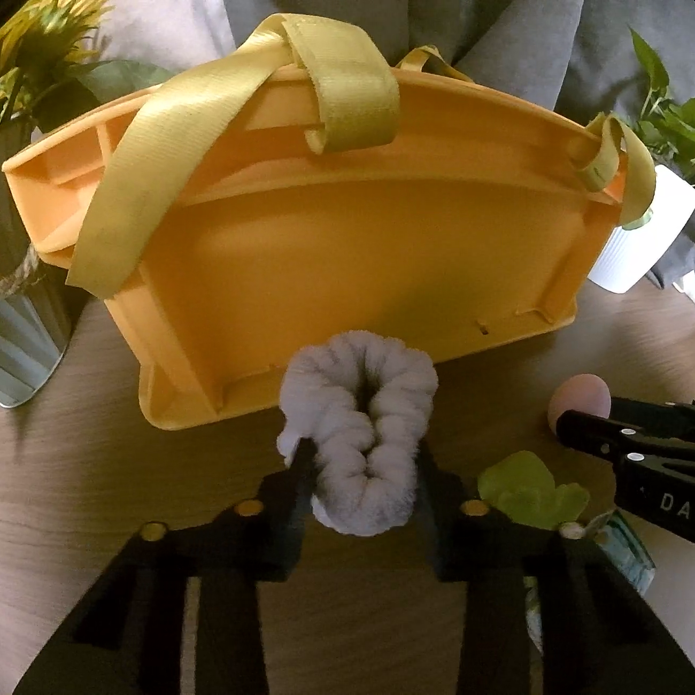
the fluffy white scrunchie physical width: 4.7 cm.
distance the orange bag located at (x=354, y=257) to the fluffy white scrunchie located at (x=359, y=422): 5.7 cm.
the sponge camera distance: 13.8 cm.
